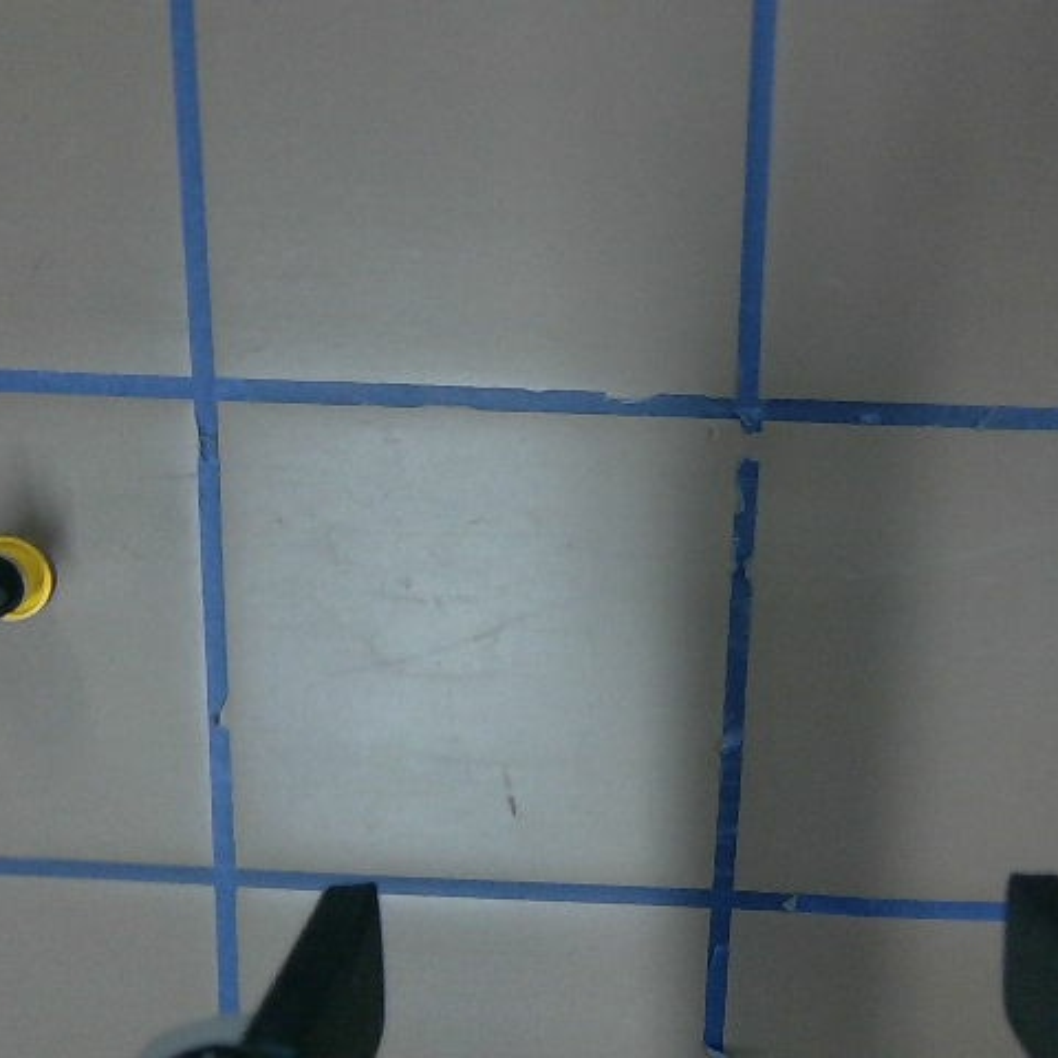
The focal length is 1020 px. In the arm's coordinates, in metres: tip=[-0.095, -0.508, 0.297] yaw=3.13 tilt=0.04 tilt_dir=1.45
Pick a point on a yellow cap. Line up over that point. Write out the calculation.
Yellow cap: at (38, 578)
Spot straight below the gripper: (640, 555)
Offset right in the image: about -0.272 m
Offset up in the image: about -0.004 m
Image right, in the arm's axes = (cos(yaw), sin(yaw)) = (cos(3.13), sin(3.13)) = (-1.000, 0.012)
Image up, in the arm's axes = (-sin(yaw), cos(yaw)) = (-0.012, -1.000)
Move = offset right * image right + offset up * image up = -0.272 * (-1.000, 0.012) + (-0.004) * (-0.012, -1.000) = (0.272, 0.001) m
Goal = tip + move = (-0.095, -0.508) + (0.272, 0.001) = (0.177, -0.507) m
Length of the move = sqrt(0.272^2 + 0.001^2) = 0.272 m
Lined up before the move (within 0.02 m)? 0.272 >= 0.02, so no
